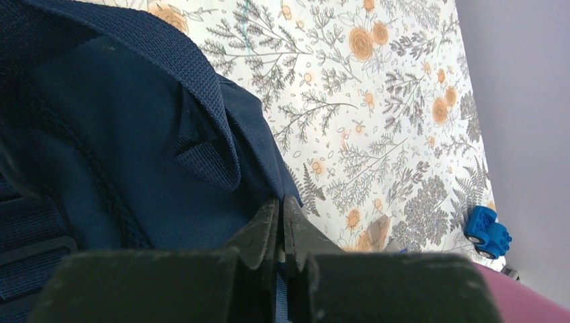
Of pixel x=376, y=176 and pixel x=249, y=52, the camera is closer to pixel x=249, y=52.
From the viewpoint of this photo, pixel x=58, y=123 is 5.9 inches away.
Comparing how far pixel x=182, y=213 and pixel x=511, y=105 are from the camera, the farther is pixel x=511, y=105.
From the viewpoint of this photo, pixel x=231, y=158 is 5.5 inches away.
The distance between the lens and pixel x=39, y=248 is 5.6 inches.
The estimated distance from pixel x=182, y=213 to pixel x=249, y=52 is 6.9 inches.
